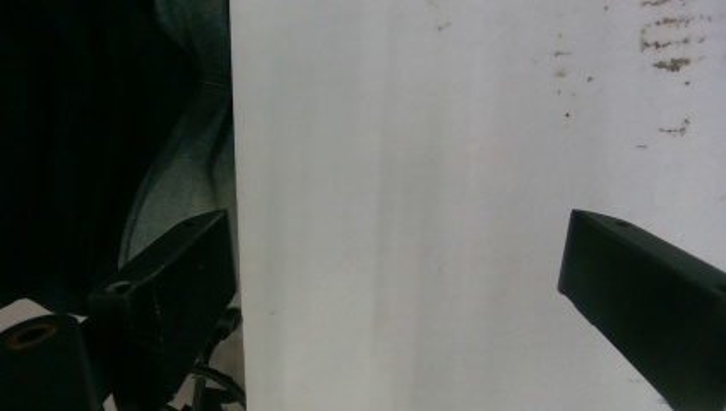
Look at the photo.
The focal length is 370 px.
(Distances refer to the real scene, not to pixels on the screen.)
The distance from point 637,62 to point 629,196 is 6.9 cm.
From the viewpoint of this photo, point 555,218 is 20.1 cm away.
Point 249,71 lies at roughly 21.6 cm from the camera.
